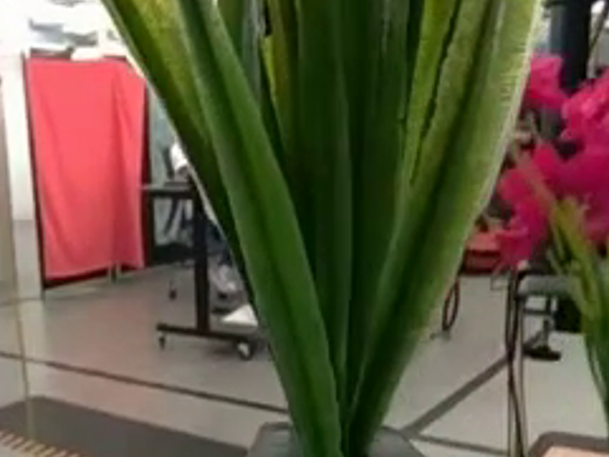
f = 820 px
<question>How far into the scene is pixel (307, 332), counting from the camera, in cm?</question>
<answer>9.2 cm</answer>
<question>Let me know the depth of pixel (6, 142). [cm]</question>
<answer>533.5 cm</answer>
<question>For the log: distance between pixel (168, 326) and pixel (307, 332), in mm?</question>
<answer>4449 mm</answer>
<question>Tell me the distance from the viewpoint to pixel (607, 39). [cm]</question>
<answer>103.6 cm</answer>
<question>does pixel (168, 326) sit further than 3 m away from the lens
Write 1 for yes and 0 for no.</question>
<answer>1</answer>
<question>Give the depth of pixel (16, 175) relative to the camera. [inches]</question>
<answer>212.5 in</answer>
